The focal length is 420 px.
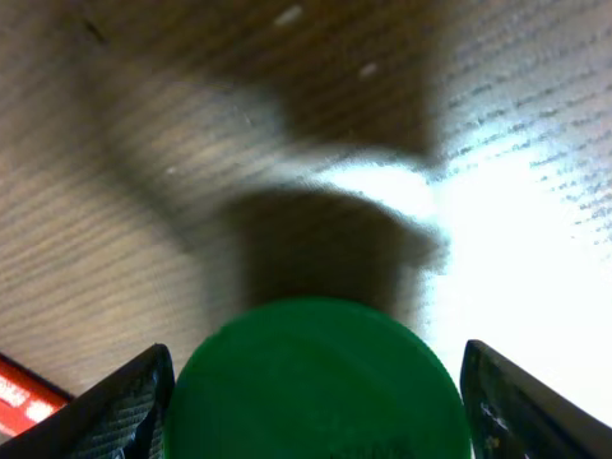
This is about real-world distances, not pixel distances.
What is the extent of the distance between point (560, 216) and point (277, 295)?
0.249 ft

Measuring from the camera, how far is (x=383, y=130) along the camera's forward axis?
8.8 centimetres

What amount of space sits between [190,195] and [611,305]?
116 millimetres

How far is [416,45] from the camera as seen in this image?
7.7 cm

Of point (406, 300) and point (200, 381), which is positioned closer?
point (200, 381)

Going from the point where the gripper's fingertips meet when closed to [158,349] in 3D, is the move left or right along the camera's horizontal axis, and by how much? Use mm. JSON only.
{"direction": "left", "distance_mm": 33}

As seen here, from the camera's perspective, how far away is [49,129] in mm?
96

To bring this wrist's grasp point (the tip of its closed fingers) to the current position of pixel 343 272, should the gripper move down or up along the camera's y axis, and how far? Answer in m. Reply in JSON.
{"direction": "up", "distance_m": 0.023}

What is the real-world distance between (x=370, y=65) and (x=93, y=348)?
132 millimetres

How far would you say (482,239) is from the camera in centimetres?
10.2

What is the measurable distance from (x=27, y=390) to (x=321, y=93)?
0.16m

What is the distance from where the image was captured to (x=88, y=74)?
87 millimetres

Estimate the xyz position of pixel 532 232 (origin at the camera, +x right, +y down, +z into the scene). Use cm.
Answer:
(5.5, 0.1, 9.9)

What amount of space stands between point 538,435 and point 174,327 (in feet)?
0.35

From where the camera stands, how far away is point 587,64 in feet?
0.25

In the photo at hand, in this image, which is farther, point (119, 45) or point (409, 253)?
point (409, 253)

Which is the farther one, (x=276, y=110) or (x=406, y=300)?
(x=406, y=300)

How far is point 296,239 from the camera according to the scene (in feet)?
0.35

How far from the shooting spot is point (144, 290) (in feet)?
0.41

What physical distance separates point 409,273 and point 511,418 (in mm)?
46

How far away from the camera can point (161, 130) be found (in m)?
0.09

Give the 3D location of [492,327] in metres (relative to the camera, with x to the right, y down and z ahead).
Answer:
(0.055, 0.029, 0.120)

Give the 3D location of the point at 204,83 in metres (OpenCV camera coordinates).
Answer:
(-0.021, -0.030, 0.086)

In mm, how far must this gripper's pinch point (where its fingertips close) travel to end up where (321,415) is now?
12

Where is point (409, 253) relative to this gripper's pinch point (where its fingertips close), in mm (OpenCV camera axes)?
(26, -28, 12)
